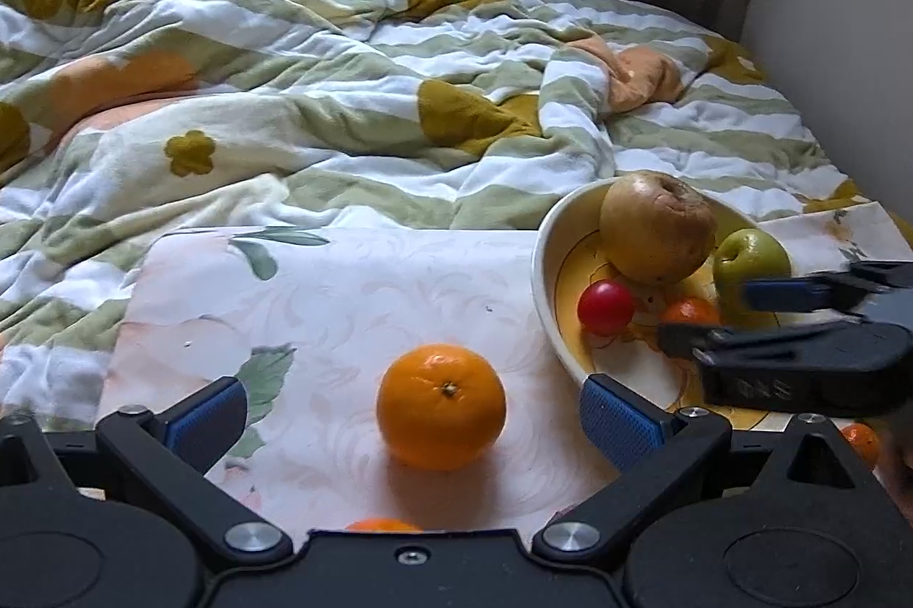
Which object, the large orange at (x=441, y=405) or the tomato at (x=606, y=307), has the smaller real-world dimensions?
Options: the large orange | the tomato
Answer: the tomato
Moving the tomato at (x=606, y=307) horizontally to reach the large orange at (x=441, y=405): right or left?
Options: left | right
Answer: left
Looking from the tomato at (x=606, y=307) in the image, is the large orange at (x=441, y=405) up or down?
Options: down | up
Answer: down
